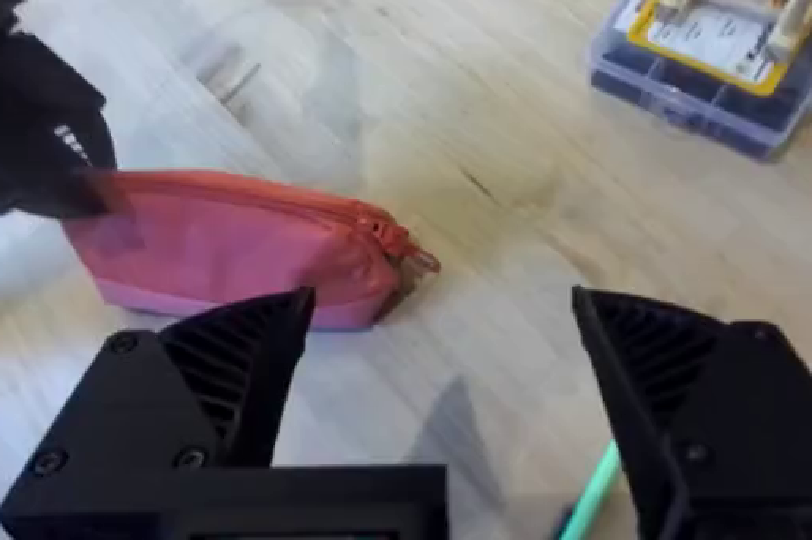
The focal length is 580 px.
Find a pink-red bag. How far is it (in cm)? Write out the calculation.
Location: (214, 239)
Edge pixels: (66, 232), (437, 264)
Size in pixels = sqrt((437 - 66)^2 + (264 - 232)^2) = 372 px
Physical size: about 24.0 cm
Distance from the camera = focal length * physical size / size in pixels = 580 * 24.0 / 372 = 37.4 cm
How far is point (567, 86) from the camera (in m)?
0.41
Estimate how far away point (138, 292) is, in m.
0.39
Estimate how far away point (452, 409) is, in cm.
35.7
